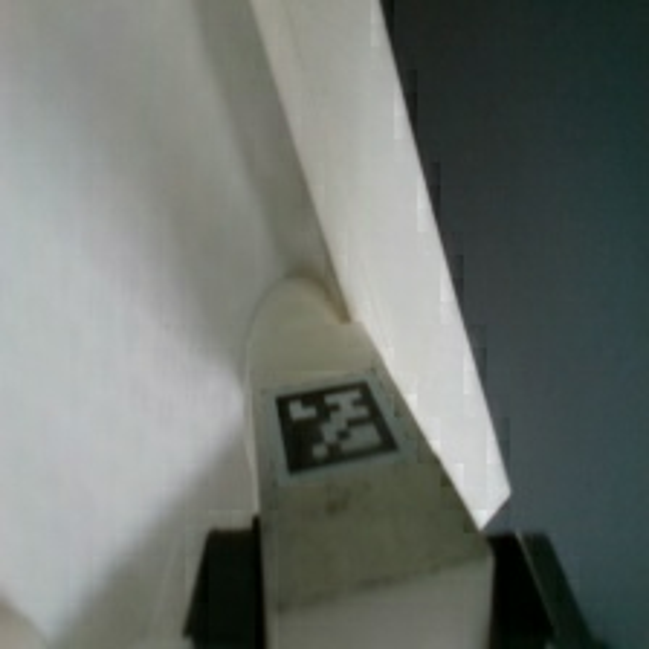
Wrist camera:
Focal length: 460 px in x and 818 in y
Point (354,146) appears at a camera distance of 11.3 cm.
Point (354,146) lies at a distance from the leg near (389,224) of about 1.4 cm.
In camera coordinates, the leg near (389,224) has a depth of 11.7 cm.
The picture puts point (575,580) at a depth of 18.2 cm.
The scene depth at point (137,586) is 15.4 cm.
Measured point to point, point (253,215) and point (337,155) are 3.7 cm apart.
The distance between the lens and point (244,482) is 15.2 cm.
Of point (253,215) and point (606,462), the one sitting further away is point (606,462).
